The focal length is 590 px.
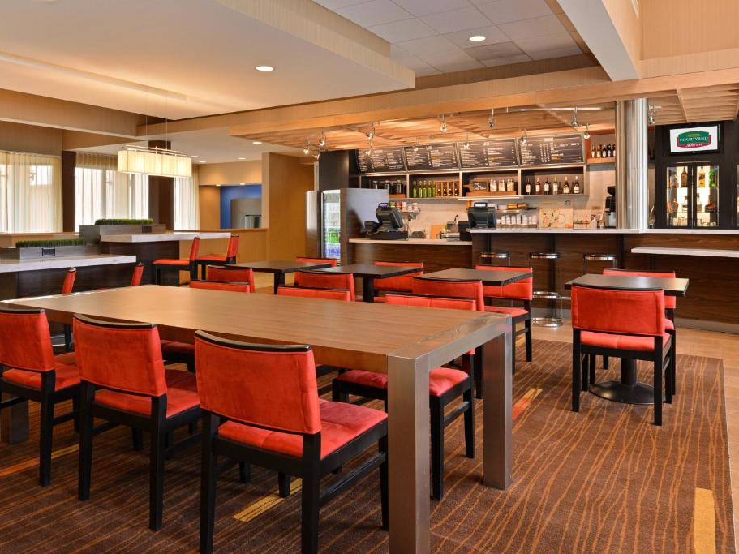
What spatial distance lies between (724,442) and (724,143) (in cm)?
707

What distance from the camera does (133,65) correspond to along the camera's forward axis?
624 cm

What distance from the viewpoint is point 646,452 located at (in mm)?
3081

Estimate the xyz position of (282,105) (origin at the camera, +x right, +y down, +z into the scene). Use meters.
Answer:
(-1.35, -2.66, 9.11)

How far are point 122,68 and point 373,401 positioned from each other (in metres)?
4.80

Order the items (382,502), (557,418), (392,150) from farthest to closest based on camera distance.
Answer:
(392,150)
(557,418)
(382,502)

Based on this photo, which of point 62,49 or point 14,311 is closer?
point 14,311

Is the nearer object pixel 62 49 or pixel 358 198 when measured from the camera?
pixel 62 49

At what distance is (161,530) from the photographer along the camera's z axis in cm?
226

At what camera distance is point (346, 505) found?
2.47 m

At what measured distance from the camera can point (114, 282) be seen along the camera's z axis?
6.43 meters

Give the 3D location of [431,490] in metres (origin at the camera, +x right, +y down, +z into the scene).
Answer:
(0.27, 0.93, 2.55)

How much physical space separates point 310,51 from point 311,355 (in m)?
4.62

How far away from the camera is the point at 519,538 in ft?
7.27

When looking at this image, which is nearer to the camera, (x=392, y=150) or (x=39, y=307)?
(x=39, y=307)

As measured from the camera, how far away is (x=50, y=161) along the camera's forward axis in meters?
12.4

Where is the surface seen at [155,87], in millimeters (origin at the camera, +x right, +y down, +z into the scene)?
(-2744, -2432, 7502)

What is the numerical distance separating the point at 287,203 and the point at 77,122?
4.74m

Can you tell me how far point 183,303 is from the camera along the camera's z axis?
3.07 metres

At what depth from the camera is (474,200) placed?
1077 cm

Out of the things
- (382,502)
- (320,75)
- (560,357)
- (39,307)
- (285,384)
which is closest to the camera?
(285,384)

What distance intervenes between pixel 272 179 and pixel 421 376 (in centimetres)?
1148

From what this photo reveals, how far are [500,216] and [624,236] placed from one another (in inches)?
147
